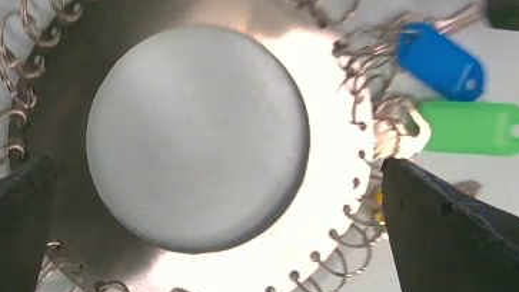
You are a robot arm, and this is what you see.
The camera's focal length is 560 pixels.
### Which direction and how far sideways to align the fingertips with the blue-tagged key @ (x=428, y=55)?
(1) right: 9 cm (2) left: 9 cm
(1) right: 9 cm

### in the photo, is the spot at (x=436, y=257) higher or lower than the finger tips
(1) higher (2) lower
(2) lower

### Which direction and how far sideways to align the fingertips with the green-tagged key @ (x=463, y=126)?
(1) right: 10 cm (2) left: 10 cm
(1) right: 10 cm

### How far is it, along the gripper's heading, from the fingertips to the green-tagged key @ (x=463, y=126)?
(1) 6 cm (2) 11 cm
(1) 6 cm

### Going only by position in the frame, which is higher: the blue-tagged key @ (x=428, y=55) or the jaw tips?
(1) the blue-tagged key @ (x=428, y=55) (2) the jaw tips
(1) the blue-tagged key @ (x=428, y=55)

